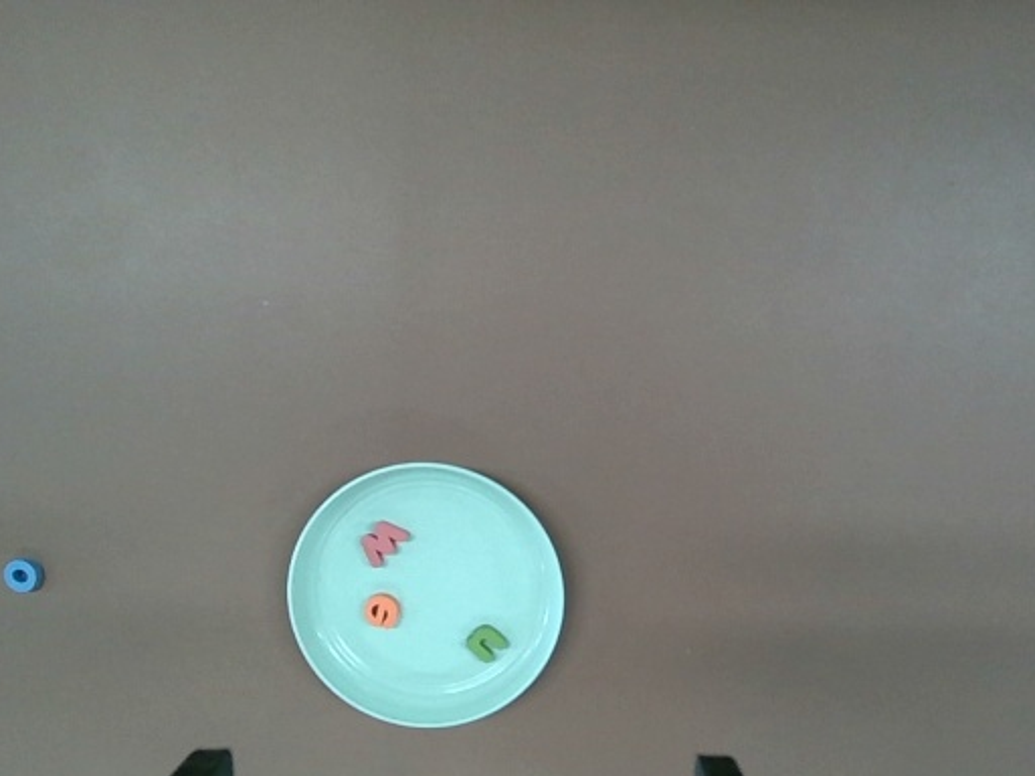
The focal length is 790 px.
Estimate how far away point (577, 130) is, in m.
0.527
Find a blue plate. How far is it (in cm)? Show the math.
Pixel: (474, 564)
Edge pixels: (288, 595), (562, 595)
Size in the image = 562 − 288 = 274 px
True size ≈ 19.8 cm
Depth = focal length × true size ÷ size in the image = 790 × 19.8 ÷ 274 = 57.1 cm
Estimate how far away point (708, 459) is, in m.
0.564
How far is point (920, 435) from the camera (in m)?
0.557
